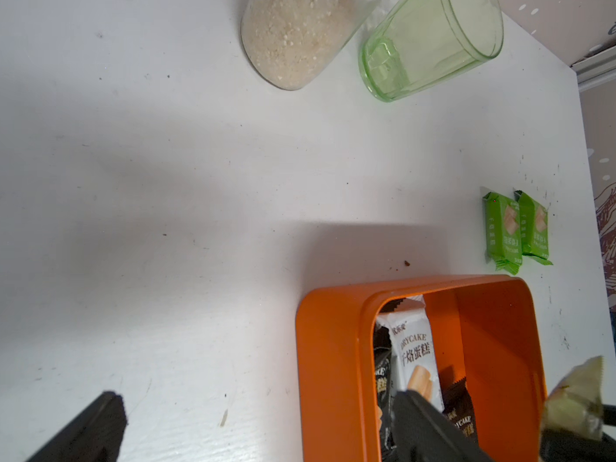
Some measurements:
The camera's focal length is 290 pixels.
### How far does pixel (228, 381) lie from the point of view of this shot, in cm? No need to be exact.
I'd estimate 16 cm.

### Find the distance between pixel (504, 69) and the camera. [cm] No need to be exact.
Somewhere near 45 cm.

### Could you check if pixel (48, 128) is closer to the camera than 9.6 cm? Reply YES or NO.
NO

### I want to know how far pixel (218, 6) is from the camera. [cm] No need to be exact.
About 19 cm from the camera.

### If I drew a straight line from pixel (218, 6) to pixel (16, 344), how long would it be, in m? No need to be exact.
The distance is about 0.21 m.

